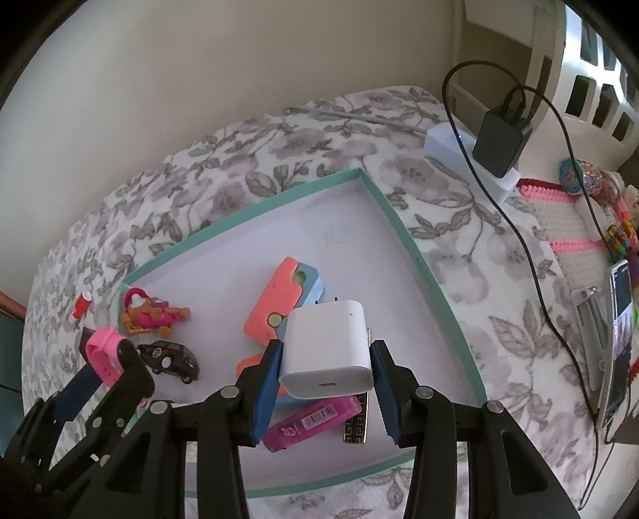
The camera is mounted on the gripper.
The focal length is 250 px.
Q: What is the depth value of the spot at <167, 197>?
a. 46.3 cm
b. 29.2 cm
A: b. 29.2 cm
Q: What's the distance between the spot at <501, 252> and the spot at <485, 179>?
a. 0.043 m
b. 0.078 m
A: b. 0.078 m
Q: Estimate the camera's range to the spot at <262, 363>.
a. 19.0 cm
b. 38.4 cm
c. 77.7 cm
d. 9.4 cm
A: d. 9.4 cm
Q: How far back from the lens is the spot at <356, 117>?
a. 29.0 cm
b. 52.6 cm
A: a. 29.0 cm
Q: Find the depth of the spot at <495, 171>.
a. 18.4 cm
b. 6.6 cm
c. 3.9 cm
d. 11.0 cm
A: a. 18.4 cm
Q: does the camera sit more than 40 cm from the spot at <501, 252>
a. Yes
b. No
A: b. No
